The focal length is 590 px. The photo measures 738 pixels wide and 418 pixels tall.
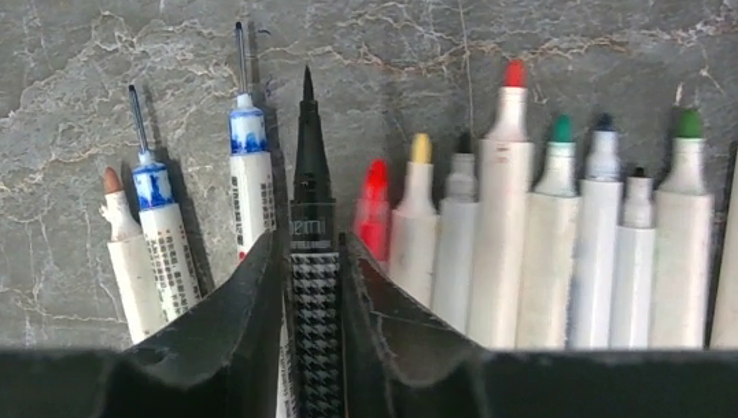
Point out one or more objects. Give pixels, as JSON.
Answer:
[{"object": "uncapped black houndstooth pen", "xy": [310, 162]}]

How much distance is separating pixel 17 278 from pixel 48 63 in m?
0.07

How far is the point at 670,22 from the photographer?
5.92 inches

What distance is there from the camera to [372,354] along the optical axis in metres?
0.08

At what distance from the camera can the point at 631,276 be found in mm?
154

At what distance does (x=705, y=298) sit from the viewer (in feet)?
0.51

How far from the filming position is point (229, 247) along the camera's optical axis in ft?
0.55

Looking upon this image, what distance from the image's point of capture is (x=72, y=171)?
0.549ft

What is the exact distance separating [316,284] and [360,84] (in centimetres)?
5.9

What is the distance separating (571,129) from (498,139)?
19 mm

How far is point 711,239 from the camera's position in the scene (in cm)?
15.7

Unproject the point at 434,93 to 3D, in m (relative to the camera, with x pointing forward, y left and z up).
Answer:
(0.157, -0.017, 0.030)

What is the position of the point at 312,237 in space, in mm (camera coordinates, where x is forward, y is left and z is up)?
(127, 12, -6)

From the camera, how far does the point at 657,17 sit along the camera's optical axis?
15.0 centimetres

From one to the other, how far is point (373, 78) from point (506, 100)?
0.04 m
